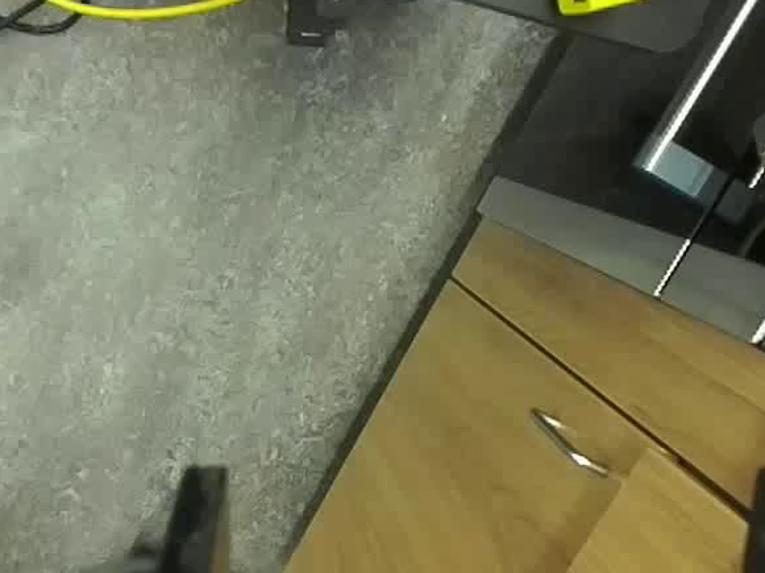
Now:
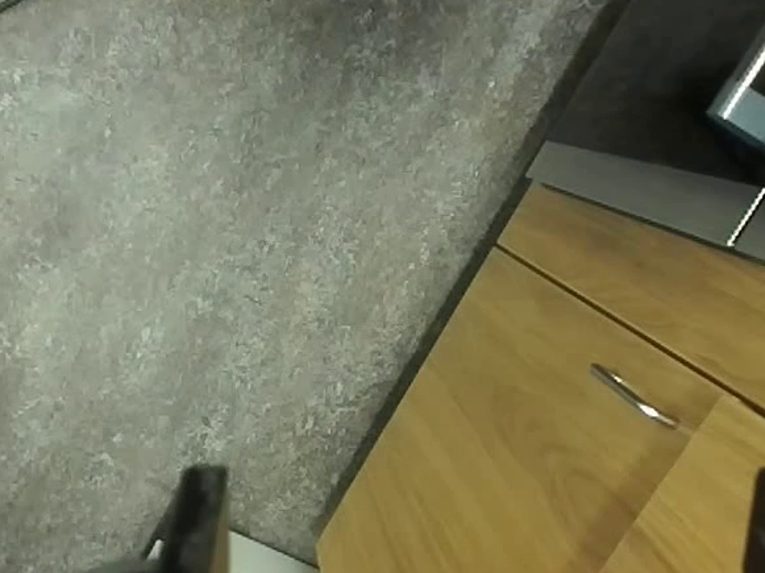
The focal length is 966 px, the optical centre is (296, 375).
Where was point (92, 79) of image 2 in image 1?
[48, 120]
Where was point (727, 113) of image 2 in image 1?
[651, 166]
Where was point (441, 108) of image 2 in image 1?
[395, 142]
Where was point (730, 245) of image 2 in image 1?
[657, 295]
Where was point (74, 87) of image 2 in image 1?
[30, 128]
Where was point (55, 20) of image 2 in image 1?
[10, 63]
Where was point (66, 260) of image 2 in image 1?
[26, 298]
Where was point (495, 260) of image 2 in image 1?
[450, 292]
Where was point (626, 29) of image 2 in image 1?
[569, 67]
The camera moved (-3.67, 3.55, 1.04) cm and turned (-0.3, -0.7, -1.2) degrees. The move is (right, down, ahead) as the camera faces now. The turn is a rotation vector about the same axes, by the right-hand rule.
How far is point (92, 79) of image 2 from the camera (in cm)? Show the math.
Same point in image 1: (48, 120)
Lens distortion: small
Corrected for the turn = (48, 120) rotated by (0.3, 0.7, 1.2) degrees = (66, 110)
Shift in y = 110 - 79 = 31 px
Pixels from centre = 110 - 375 = -265 px
Depth = (focal length * move down - pixels from centre * move ahead) / shift = (966 * 3.55 - (-265) * 1.04) / 31 = (3429.3 - (-275.6)) / 31 = 3704.9 / 31 = 119.5 cm
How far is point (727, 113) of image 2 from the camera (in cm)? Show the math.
Same point in image 1: (651, 166)
Lens distortion: small
Corrected for the turn = (651, 166) rotated by (0.3, 0.7, 1.2) degrees = (669, 167)
Shift in x = 669 - 727 = -58 px
Pixels from centre = 669 - 296 = 373 px
Depth = (focal length * move right - pixels from centre * move ahead) / shift = (966 * (-3.67) - 373 * 1.04) / (-58) = (-3545.22 - 387.92) / (-58) = -3933.14 / (-58) = 67.8 cm
